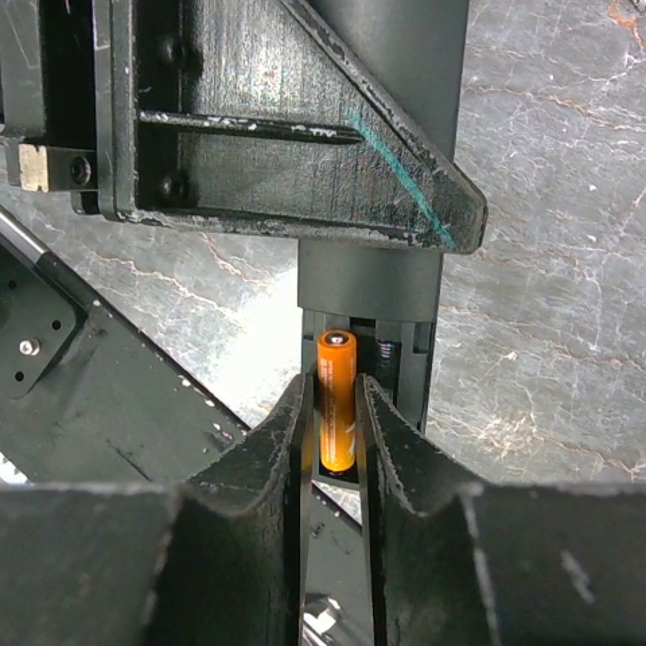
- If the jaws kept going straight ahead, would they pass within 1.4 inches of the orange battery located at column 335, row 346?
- Yes
